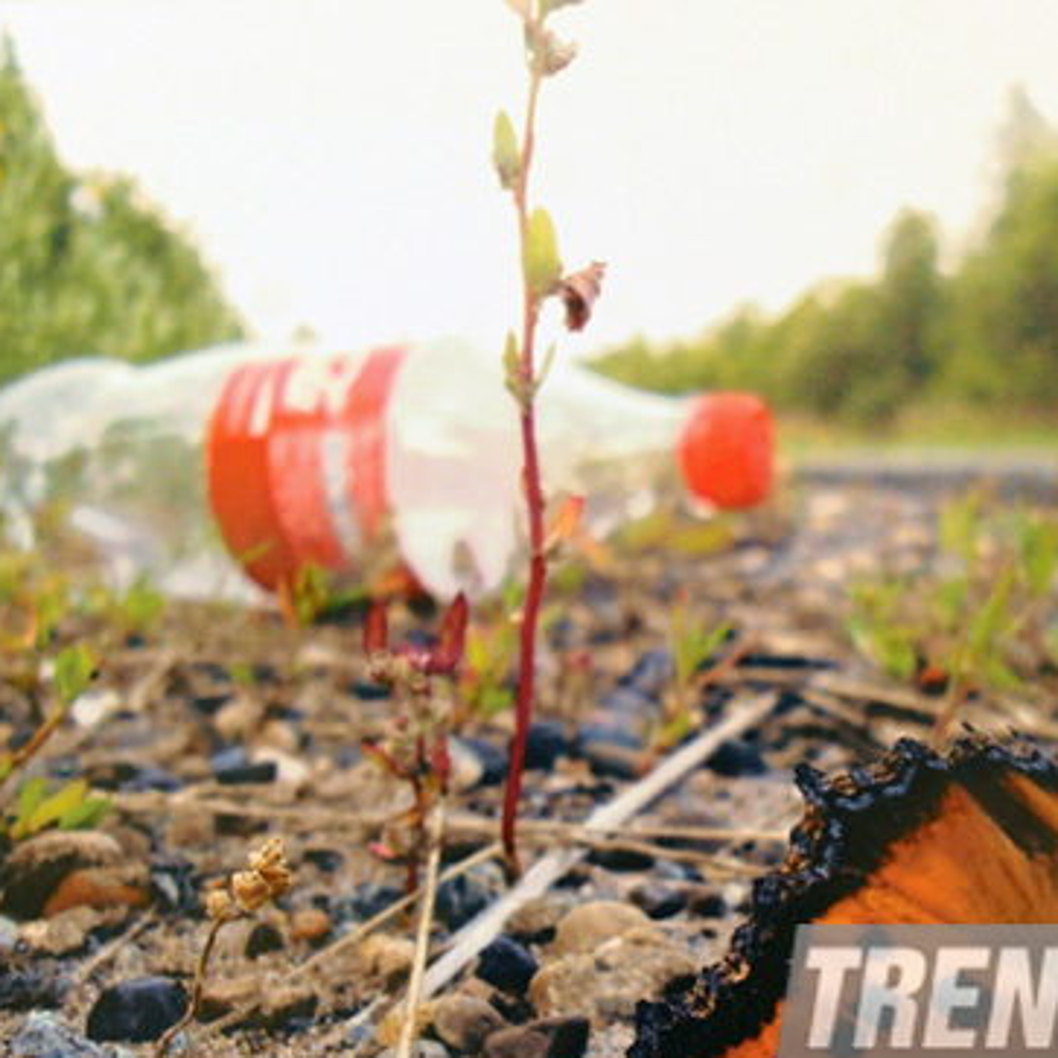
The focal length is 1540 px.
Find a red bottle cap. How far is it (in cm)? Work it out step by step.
Position in the image: (727, 450)
Edges: (724, 394), (733, 505)
Span in the image = sqrt((733 - 724)^2 + (505 - 394)^2) = 111 px
Physical span ≈ 2.8 cm
Distance from the camera = focal length * physical span / span in the image = 1540 * 2.8 / 111 = 38.8 cm
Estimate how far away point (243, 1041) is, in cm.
19.4
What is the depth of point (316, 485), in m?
0.332
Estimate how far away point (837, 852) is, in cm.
16.8
